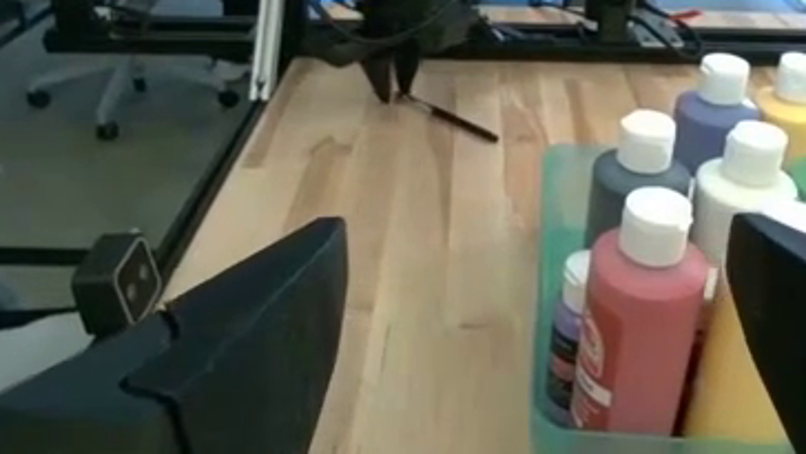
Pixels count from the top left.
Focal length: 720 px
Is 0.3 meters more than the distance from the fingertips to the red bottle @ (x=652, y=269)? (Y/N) Y.
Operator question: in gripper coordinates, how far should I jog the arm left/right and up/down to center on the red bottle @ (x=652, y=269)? Right by 0.055 meters; down by 0.100 meters.
